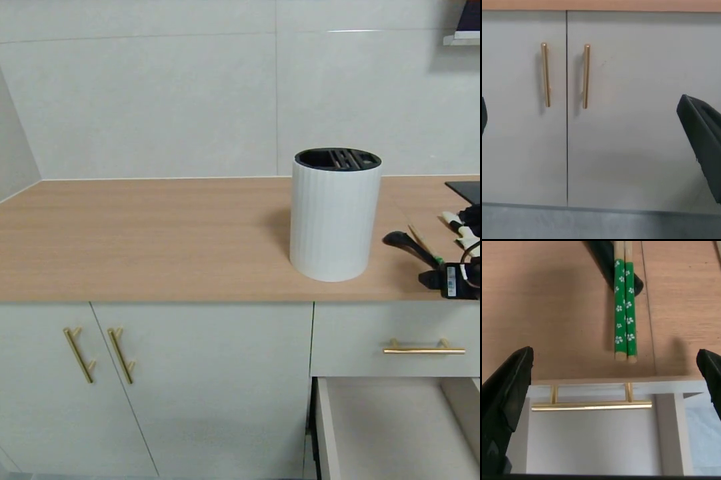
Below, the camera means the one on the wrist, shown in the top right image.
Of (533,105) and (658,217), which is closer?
(533,105)

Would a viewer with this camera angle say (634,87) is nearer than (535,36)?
No

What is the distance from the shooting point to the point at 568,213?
1.000 m

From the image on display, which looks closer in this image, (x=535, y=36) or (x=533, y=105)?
(x=535, y=36)

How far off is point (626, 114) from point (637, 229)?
0.561 meters

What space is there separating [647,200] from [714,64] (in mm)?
514

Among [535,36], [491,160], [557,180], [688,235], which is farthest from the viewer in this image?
[688,235]

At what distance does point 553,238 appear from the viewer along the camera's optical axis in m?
0.936

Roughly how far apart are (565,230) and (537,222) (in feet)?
0.348

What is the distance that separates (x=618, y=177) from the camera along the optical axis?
800 millimetres

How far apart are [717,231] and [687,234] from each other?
0.117 m

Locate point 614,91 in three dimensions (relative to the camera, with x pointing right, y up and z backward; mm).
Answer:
(25, 62, -587)

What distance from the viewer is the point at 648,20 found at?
0.484 metres

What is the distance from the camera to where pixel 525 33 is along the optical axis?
47.8 cm

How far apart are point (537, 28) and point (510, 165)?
0.425 metres

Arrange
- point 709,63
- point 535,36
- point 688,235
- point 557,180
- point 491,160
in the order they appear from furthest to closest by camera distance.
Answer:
point 688,235 → point 557,180 → point 491,160 → point 709,63 → point 535,36

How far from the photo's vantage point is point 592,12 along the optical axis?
1.526 feet

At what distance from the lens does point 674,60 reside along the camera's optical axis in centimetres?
54.3

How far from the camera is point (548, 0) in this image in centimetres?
43.3

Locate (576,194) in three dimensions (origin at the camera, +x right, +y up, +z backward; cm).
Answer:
(-8.6, -24.5, -85.4)

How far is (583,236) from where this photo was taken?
95.5 centimetres

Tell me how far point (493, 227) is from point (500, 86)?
2.090ft

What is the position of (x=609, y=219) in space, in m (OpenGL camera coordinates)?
(0.026, -0.382, -1.009)
